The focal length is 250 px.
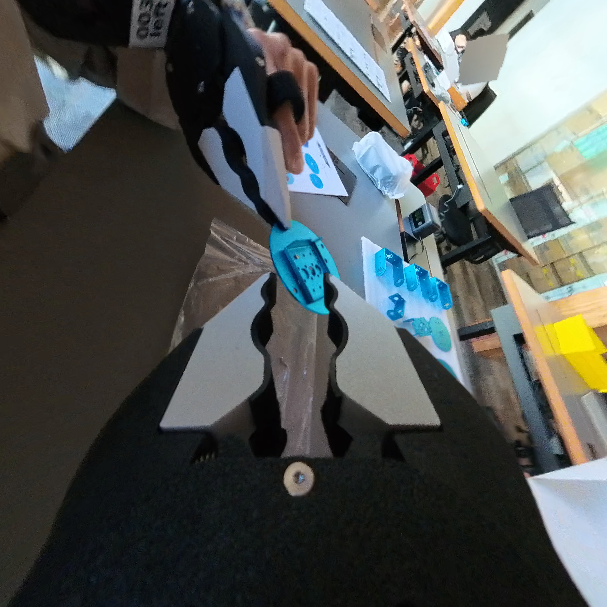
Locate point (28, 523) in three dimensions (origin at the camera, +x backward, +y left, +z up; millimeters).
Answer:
(-165, 178, -143)

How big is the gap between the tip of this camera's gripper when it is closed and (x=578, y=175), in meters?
5.425

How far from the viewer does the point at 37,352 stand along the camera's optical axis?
0.197 metres

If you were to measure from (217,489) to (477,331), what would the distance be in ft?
5.793

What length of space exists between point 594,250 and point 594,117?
208.4 centimetres

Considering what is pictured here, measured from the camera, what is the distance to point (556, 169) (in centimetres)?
380.0

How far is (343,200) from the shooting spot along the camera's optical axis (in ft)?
1.793

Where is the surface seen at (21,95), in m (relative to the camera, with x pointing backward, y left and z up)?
(-0.213, 0.237, 0.174)

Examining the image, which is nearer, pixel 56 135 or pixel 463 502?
pixel 463 502

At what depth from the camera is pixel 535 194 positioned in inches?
80.37

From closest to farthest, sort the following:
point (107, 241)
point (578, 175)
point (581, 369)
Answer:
1. point (107, 241)
2. point (581, 369)
3. point (578, 175)

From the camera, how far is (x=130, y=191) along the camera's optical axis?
0.286 metres

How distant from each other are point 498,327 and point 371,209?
3.130 feet

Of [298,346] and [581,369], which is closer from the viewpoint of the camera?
[298,346]

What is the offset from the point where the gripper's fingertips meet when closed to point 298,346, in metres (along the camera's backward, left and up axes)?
(-0.187, 0.006, -0.073)

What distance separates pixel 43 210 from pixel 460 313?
2.918 meters

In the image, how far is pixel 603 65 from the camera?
3.651 metres

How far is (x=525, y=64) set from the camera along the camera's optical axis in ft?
15.103

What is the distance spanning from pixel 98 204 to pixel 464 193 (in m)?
1.832

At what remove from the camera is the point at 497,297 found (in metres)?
3.472

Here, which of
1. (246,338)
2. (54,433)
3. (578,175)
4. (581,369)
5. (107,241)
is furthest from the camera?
(578,175)

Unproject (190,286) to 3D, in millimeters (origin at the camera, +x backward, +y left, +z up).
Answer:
(-285, 126, 19)

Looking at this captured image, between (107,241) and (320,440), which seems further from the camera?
(320,440)

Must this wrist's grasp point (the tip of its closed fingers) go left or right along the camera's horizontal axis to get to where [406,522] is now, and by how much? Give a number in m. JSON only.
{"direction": "right", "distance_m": 0.019}

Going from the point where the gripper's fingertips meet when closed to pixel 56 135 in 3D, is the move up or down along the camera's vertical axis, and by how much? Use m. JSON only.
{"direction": "up", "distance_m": 0.157}

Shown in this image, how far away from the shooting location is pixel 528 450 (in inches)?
61.53

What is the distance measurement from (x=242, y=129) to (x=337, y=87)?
1.088 m
